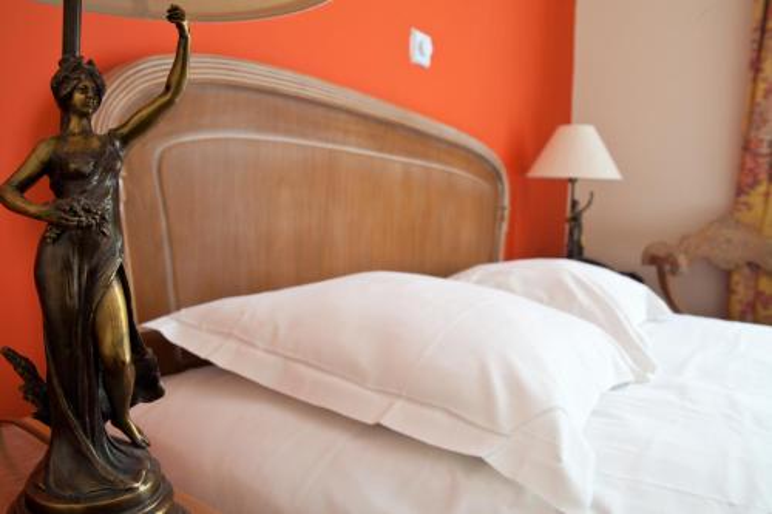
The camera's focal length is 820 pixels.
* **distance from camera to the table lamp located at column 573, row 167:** 2.8 meters.
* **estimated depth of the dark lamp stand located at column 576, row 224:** 3.1 meters.
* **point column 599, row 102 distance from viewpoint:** 3.4 meters.
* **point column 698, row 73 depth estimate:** 3.2 meters.
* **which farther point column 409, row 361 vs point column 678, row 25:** Point column 678, row 25.
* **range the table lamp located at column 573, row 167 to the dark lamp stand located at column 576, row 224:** 0.3 meters.
